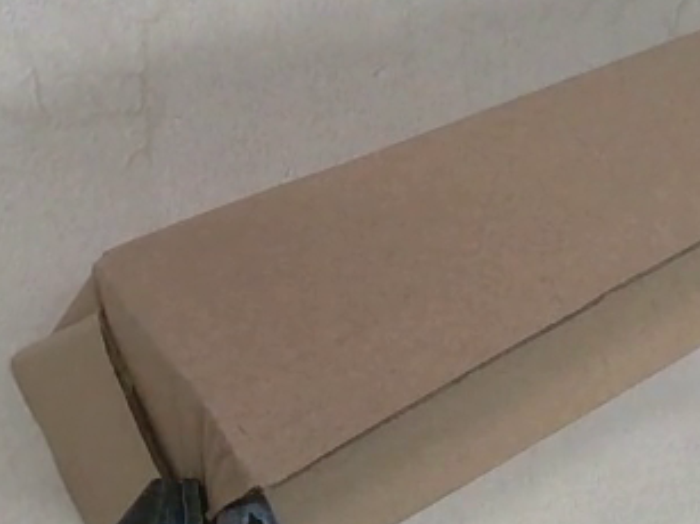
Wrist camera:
Depth reading at the point at (596,151)? [cm]
Around 17.8 cm.
The point at (96,169) is how far from the point at (596,151)? [cm]
Around 12.2 cm.
At what distance from the camera does the point at (153,203) appear? [cm]
Around 24.5 cm.
Estimate, in the real 3D scene, the distance from the point at (115,235) to the point at (181,128). [cm]
Around 3.3 cm.
From the camera, how far is the point at (466,146)? [cm]
Around 18.0 cm.
In terms of depth, which comes first from the camera: the point at (552,295) or the point at (181,128)?
The point at (552,295).
Find the depth of the point at (96,169). [cm]
Around 23.9 cm.
